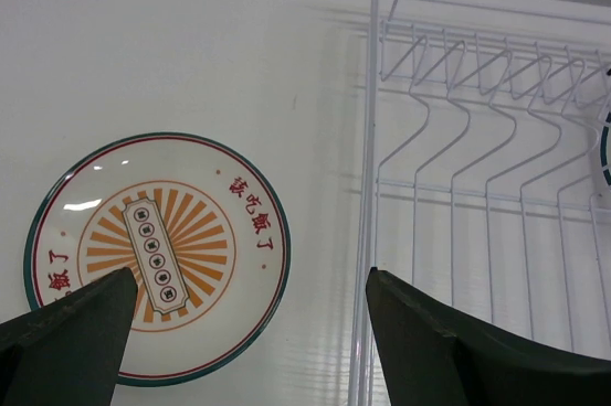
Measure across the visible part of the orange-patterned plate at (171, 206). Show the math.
Actual size: about 20.2 cm
Opposite edges: (67, 172), (258, 334)
Size in the image = sqrt((258 - 67)^2 + (334 - 172)^2) = 250 px
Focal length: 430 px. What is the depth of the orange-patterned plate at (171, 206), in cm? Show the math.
Distance = focal length * actual size / size in the image = 430 * 20.2 / 250 = 34.7 cm
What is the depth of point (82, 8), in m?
0.436
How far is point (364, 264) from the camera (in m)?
0.355
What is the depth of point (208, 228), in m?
0.354
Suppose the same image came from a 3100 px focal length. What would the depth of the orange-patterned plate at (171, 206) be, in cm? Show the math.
Distance = focal length * actual size / size in the image = 3100 * 20.2 / 250 = 250.5 cm
